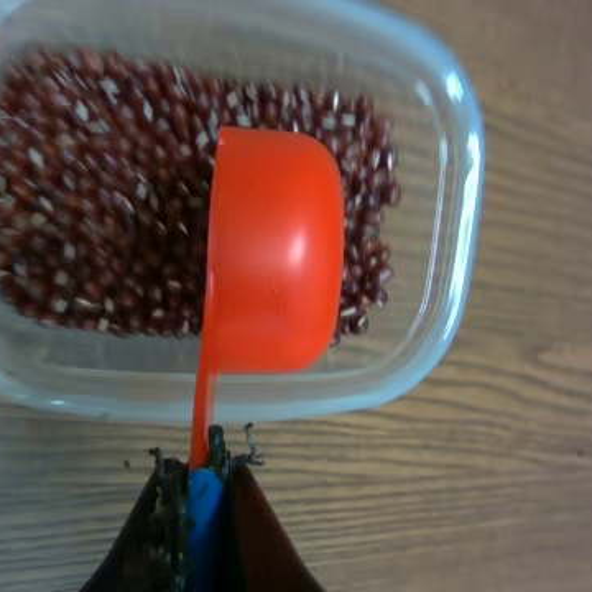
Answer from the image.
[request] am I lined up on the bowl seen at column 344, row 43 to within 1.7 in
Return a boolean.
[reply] False
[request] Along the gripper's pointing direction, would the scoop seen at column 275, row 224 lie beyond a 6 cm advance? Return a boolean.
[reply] False
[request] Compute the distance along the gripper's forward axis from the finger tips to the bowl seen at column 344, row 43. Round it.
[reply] Approx. 18 cm
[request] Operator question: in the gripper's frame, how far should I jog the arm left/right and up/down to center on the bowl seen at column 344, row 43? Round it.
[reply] Right 5 cm; up 7 cm
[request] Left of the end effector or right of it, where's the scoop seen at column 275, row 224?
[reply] Right
